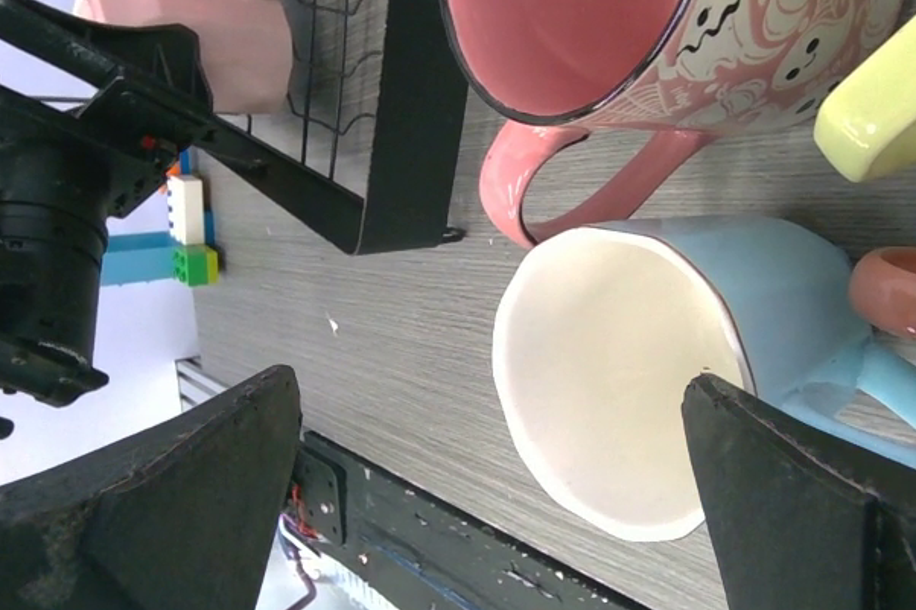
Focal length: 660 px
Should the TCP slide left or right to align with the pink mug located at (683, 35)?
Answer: Right
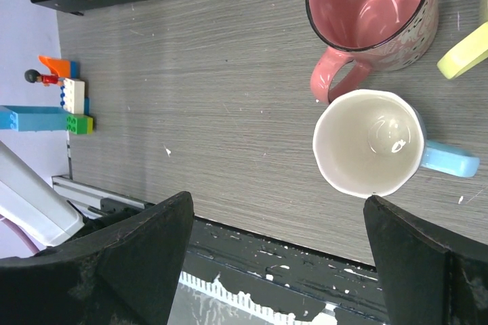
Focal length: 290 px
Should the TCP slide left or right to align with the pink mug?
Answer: Right
